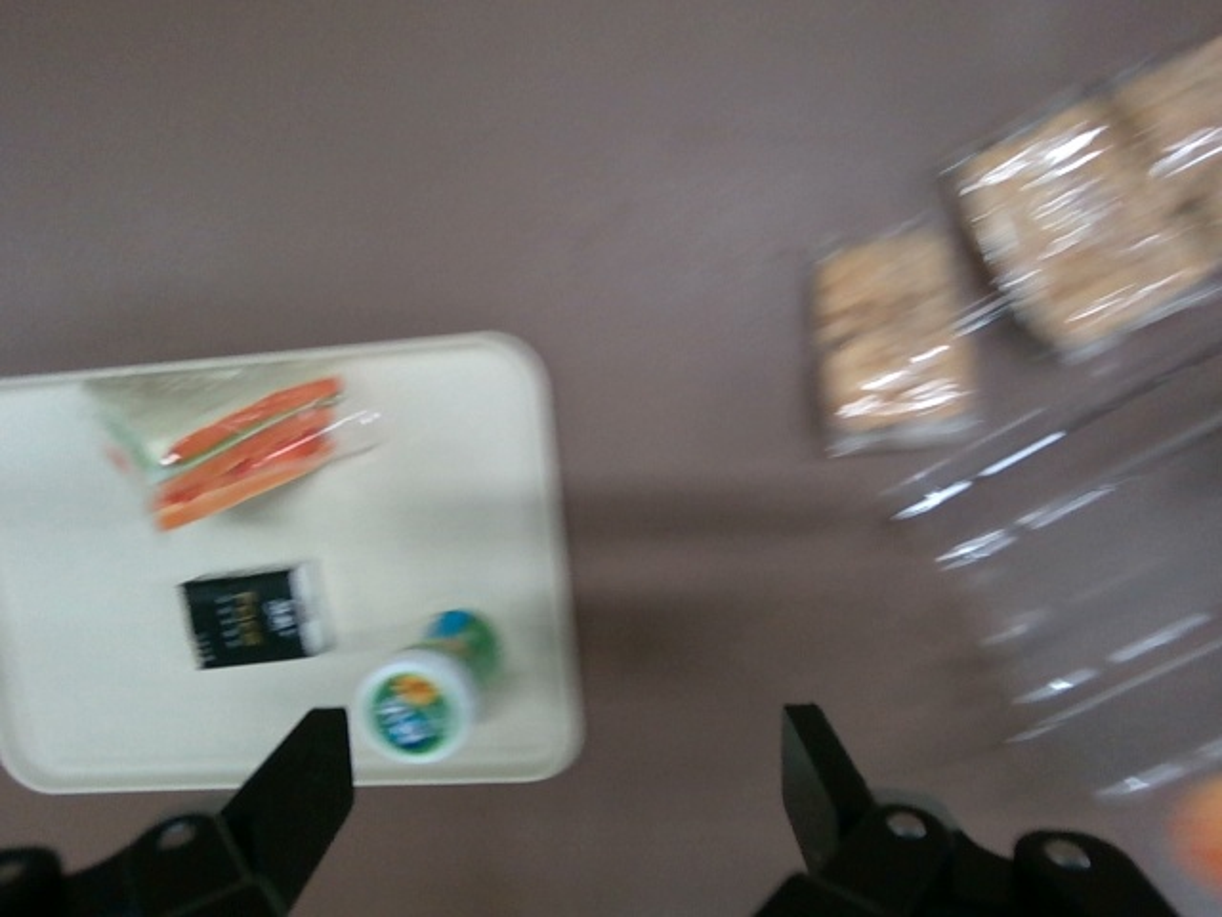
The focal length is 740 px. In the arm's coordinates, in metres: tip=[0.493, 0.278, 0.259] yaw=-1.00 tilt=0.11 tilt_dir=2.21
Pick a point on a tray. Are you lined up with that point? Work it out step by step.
Tray: at (417, 526)
Going straight down, the gripper lands at: (657, 488)
Error right in the image ≈ -0.141 m
Error up in the image ≈ -0.022 m
Image right, in the arm's axes = (cos(yaw), sin(yaw)) = (cos(-1.00), sin(-1.00)) = (0.540, -0.841)
Image up, in the arm's axes = (-sin(yaw), cos(yaw)) = (0.841, 0.540)
Move = error right × image right + error up × image up = -0.141 × (0.540, -0.841) + (-0.022) × (0.841, 0.540) = (-0.095, 0.107) m
Target = tip + move = (0.493, 0.278) + (-0.095, 0.107) = (0.398, 0.385) m
Distance to move = √((-0.095)² + 0.107²) = 0.143 m
Lined up (within 0.02 m)? 0.143 ≥ 0.02, so no
